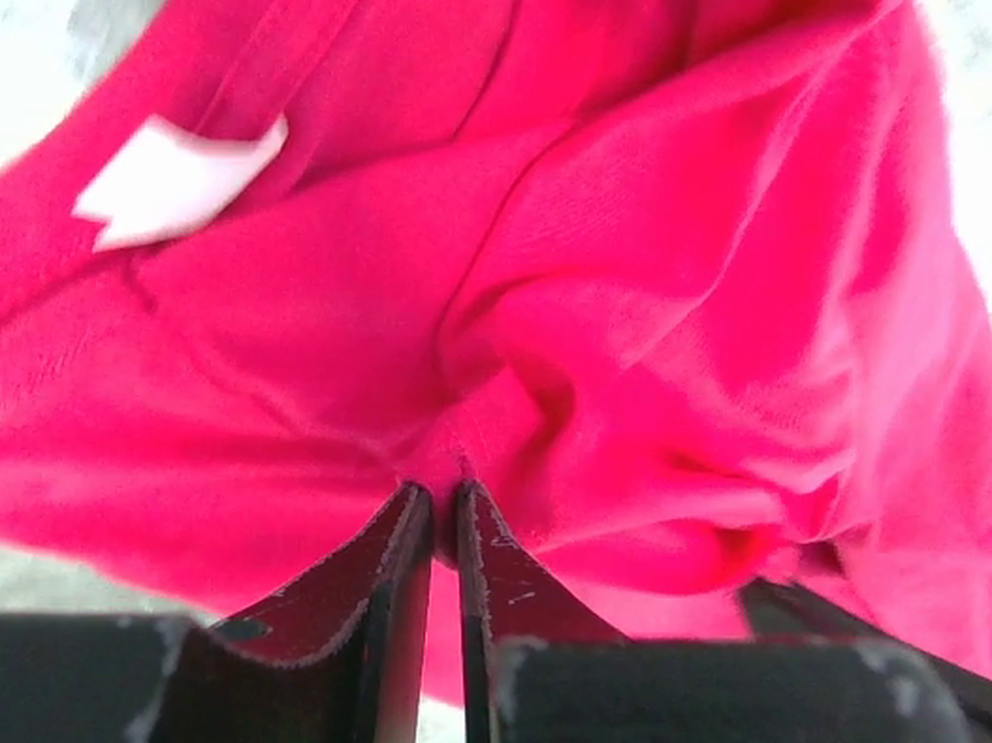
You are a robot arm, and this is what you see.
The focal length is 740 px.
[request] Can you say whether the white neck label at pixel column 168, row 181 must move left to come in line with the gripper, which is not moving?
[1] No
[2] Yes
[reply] [1]
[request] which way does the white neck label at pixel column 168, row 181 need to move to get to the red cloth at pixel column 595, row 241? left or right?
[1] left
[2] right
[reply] [2]
